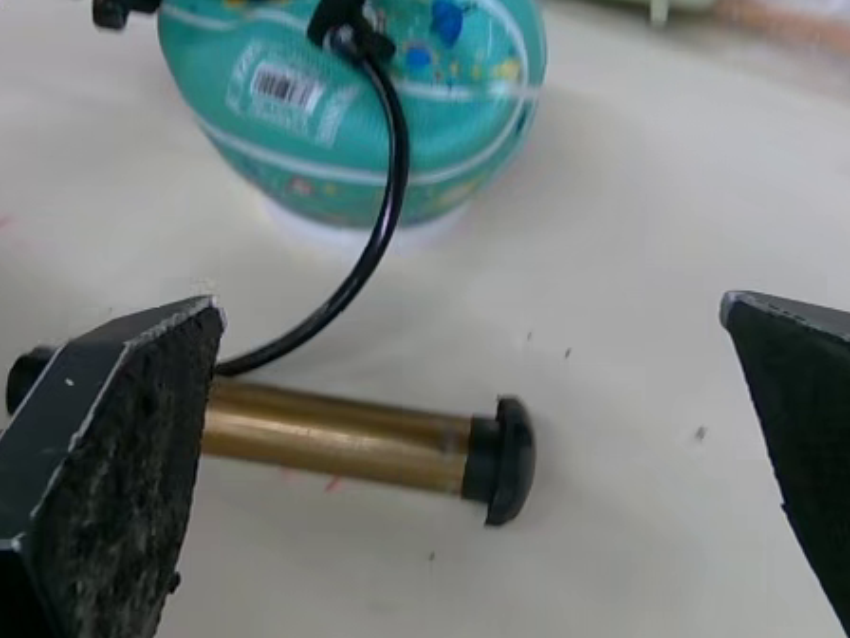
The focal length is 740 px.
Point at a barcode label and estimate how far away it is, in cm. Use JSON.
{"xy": [281, 86], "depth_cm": 30.1}
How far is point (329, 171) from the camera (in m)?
0.31
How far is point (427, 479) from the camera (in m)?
0.26
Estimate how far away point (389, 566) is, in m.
0.26
